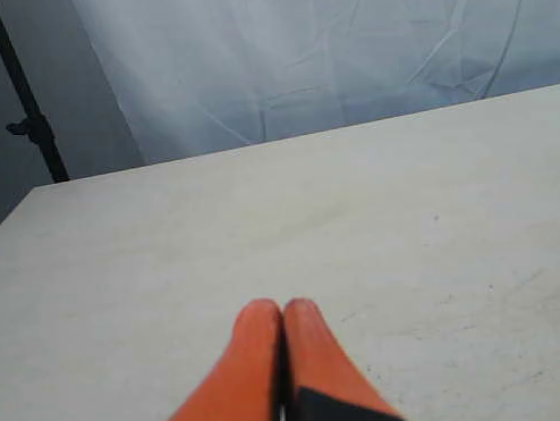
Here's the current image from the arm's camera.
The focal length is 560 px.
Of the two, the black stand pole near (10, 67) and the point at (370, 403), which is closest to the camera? the point at (370, 403)
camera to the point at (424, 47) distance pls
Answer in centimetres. 70.2 centimetres
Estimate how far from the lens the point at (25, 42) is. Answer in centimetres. 70.1 centimetres
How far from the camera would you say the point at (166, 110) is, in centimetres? 74.7 centimetres
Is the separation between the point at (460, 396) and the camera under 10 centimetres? no
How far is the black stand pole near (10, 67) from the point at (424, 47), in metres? 0.522 metres
